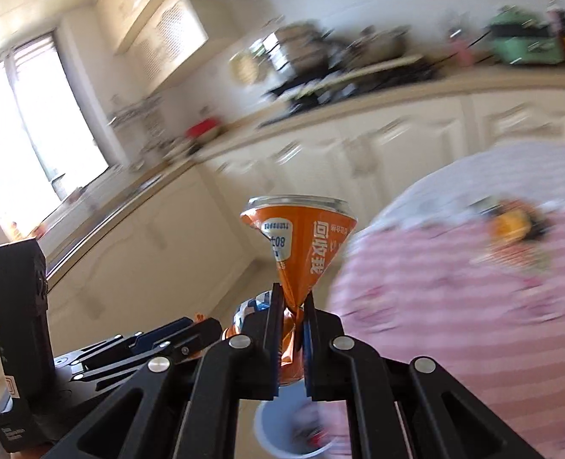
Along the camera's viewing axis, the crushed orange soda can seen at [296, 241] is 3.9 in out.
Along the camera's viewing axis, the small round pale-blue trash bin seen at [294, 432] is 25.6 in out.
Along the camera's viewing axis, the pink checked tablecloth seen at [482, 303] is 6.7 in out.
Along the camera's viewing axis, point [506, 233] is 7.7 in out.
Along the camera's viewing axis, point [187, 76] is 64.1 in out.
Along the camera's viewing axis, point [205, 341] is 6.9 in out.
